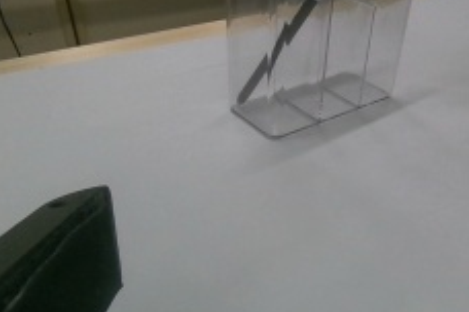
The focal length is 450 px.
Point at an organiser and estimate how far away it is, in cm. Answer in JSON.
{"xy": [330, 74], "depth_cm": 30.9}
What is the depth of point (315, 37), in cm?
28.2
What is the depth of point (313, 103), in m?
0.31
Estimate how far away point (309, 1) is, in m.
0.26
